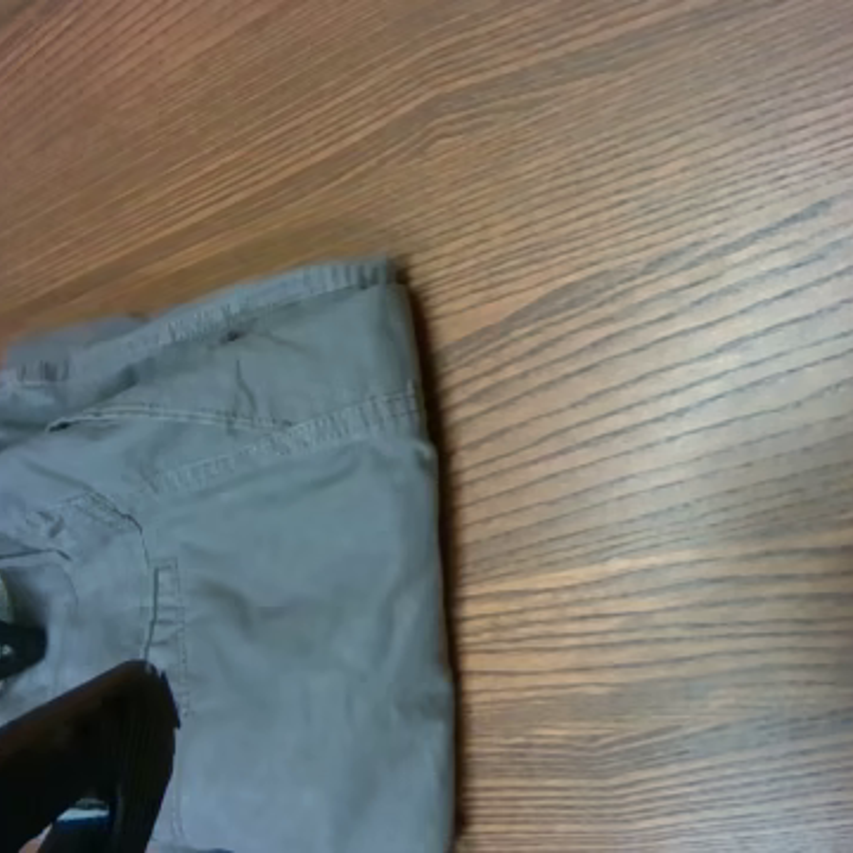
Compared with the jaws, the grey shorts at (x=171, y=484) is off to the left.
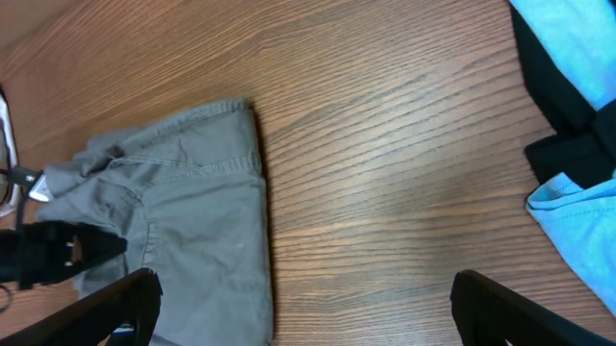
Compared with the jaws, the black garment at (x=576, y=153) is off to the right.
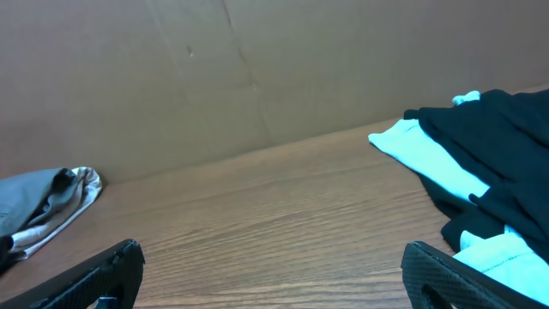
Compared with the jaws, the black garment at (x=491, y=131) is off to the right.
